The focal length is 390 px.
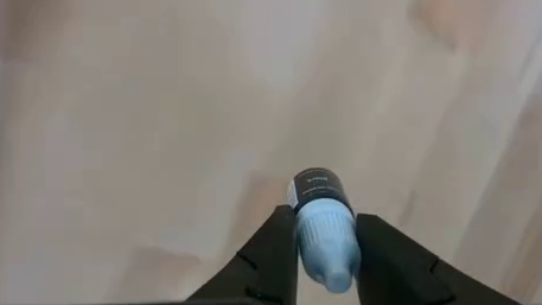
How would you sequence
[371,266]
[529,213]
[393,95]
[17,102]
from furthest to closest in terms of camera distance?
[529,213] → [393,95] → [17,102] → [371,266]

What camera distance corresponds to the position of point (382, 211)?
7.97 inches

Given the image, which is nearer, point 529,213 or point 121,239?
point 121,239

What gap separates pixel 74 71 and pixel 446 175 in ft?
0.609

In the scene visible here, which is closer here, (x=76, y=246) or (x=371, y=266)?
(x=371, y=266)

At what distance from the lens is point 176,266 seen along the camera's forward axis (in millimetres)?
186

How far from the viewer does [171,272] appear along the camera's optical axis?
187mm

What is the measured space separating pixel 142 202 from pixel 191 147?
0.033 metres

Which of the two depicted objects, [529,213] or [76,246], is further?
[529,213]

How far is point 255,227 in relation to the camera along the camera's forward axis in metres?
0.190

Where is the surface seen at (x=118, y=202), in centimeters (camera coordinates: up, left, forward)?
(-2.2, 6.7, 17.3)

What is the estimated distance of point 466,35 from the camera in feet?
0.608

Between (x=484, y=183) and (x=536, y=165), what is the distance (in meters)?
0.036

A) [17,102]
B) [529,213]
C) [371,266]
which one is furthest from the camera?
[529,213]

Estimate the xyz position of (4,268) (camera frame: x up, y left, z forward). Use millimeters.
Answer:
(-50, 115, 170)

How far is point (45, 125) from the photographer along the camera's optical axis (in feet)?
0.522

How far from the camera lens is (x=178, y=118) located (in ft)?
0.554

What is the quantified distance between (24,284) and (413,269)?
175 millimetres

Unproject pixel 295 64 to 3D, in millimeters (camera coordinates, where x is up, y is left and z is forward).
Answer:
(39, -11, 173)

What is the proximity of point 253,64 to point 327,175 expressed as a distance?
2.79 inches

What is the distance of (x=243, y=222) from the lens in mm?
188

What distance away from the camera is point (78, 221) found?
0.172 metres

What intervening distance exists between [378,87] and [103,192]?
0.134 m
